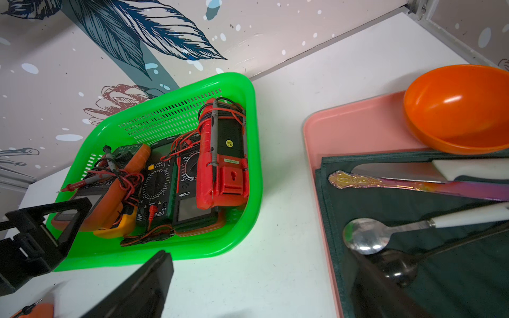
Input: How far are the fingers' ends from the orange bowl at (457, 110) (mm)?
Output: Roughly 307 millimeters.
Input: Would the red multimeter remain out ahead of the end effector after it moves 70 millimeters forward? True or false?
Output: True.
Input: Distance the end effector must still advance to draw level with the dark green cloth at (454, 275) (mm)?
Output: Roughly 52 millimeters.
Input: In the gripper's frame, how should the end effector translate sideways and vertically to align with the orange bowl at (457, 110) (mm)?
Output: Right by 255 millimeters, then up by 36 millimeters.
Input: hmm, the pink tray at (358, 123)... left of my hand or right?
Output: Right.
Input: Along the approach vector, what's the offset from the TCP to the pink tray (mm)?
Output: Roughly 225 millimeters.
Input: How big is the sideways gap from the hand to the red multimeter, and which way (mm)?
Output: Left by 49 millimeters.
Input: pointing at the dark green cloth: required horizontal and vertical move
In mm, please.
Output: Right by 203 millimeters, then down by 96 millimeters.
